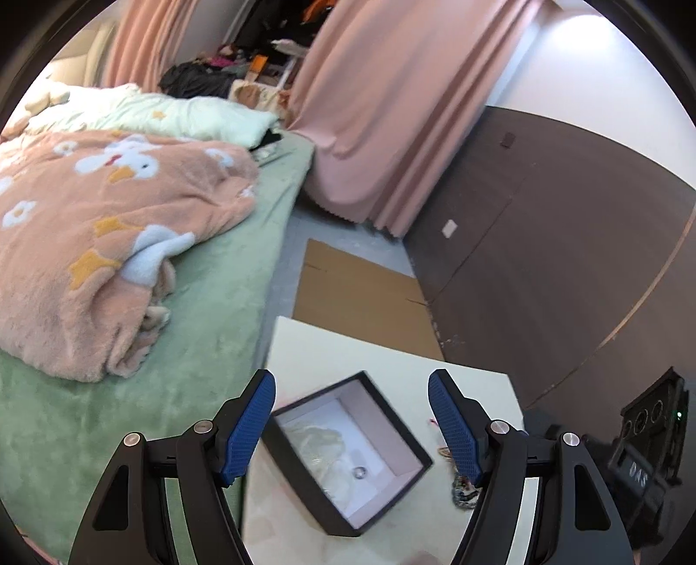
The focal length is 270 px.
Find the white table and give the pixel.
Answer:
[383,361]

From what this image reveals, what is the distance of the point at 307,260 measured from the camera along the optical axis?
1229 mm

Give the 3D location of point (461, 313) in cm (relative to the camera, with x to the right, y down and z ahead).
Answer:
(49.5, 4.9, 112.5)

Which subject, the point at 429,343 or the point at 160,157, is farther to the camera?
the point at 429,343

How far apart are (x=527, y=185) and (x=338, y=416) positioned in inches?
45.93

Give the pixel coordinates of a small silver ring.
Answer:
(360, 472)

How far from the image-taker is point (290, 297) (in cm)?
102.1

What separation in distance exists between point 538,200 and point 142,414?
1253 mm

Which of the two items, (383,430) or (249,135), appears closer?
(383,430)

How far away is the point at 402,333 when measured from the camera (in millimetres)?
1156

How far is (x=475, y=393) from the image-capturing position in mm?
385

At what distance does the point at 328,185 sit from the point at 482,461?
5.044 feet

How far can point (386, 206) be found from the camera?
1.62m

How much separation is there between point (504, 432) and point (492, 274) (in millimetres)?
1093

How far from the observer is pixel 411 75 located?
1045 millimetres

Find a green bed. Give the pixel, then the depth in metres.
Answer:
(209, 313), 0.285 metres

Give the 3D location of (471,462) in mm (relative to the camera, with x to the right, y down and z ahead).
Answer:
(37, 49, 66)

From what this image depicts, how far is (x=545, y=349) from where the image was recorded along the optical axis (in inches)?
26.89

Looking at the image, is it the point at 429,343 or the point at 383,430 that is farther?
the point at 429,343

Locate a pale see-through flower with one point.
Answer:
(320,443)

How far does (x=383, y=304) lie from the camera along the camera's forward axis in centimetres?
125.1
